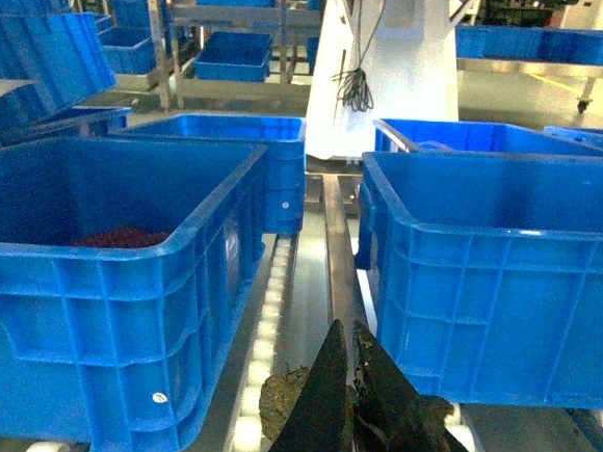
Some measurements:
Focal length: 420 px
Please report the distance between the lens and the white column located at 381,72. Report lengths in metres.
1.305 m.
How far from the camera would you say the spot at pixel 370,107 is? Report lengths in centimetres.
132.7 cm.
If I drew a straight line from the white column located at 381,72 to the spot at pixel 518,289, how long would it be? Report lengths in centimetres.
112.3 cm.
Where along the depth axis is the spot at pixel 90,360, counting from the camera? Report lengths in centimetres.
26.5 cm.
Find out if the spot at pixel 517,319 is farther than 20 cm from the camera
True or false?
True.
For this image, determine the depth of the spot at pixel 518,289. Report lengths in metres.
0.315 m.
